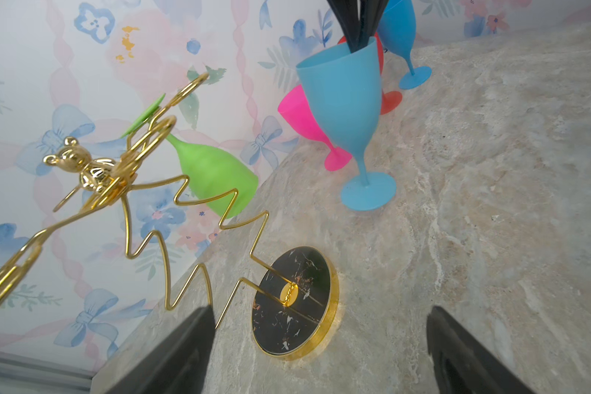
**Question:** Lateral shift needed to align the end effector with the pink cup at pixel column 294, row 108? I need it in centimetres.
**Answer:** Left: 4.0 cm

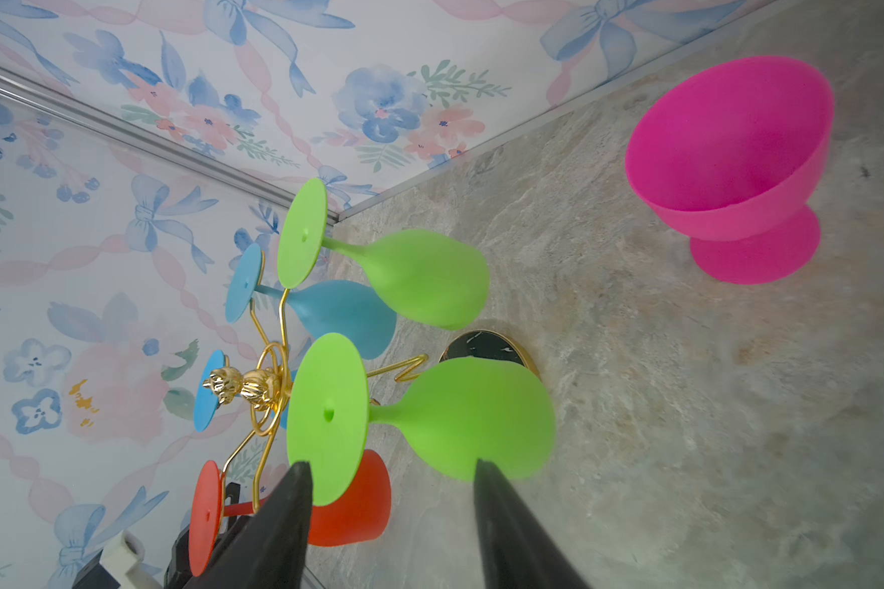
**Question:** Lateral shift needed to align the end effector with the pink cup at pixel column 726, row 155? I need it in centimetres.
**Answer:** Right: 22.6 cm

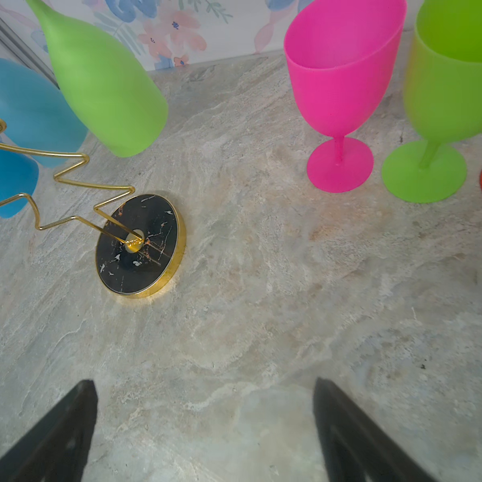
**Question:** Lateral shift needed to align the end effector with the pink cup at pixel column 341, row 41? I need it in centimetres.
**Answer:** Right: 12.5 cm

